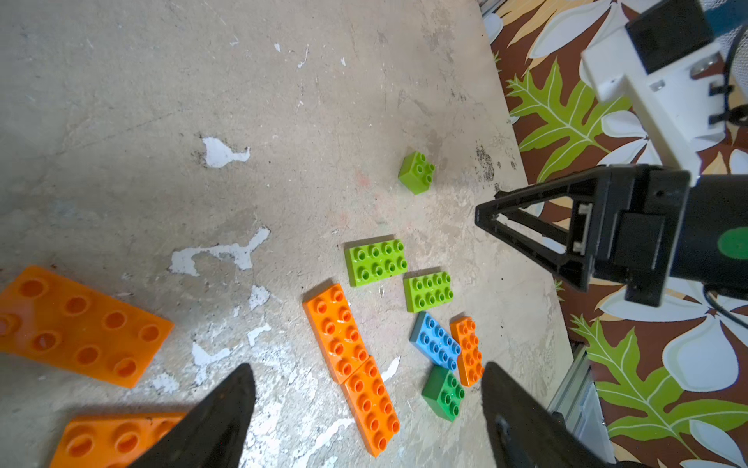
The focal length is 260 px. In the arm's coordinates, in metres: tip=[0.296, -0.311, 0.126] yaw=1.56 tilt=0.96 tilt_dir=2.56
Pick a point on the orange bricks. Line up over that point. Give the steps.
Orange bricks: pixel (366, 371)
Spot straight below the gripper: (270, 348)
Gap right in the picture ≈ 0.075 m
Gap up in the picture ≈ -0.020 m
Picture right, in the arm's axes = (cos(yaw), sin(yaw)) = (cos(1.56), sin(1.56)) = (0.011, 1.000)
Picture up, in the arm's axes = (-sin(yaw), cos(yaw)) = (-1.000, 0.011)
Move = gap right × picture right + gap up × picture up = 0.075 × (0.011, 1.000) + (-0.020) × (-1.000, 0.011) = (0.021, 0.075) m
Goal = tip + move = (0.296, -0.311) + (0.021, 0.075) = (0.317, -0.236) m
Distance to move = √(0.021² + 0.075²) = 0.078 m
Lined up before the move (within 0.02 m)? 0.078 ≥ 0.02, so no
